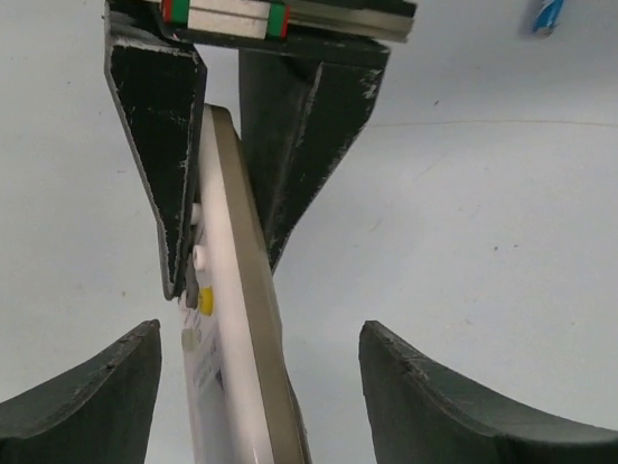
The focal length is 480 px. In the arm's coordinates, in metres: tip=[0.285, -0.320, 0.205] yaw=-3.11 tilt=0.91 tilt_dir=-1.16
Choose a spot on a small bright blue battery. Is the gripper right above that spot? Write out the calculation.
Small bright blue battery: at (544, 22)
Where the gripper would land: (261, 331)
Offset right in the picture ≈ 0.089 m
Offset up in the picture ≈ 0.152 m
Picture right, in the arm's axes = (cos(yaw), sin(yaw)) = (cos(-3.11), sin(-3.11)) = (-1.000, -0.032)
Picture up, in the arm's axes = (-sin(yaw), cos(yaw)) = (0.032, -1.000)
Move = offset right * picture right + offset up * picture up = 0.089 * (-1.000, -0.032) + 0.152 * (0.032, -1.000) = (-0.084, -0.155) m
Goal = tip + move = (0.285, -0.320) + (-0.084, -0.155) = (0.201, -0.475) m
Length of the move = sqrt((-0.084)^2 + (-0.155)^2) = 0.176 m
Lined up (within 0.02 m)? 0.176 >= 0.02, so no
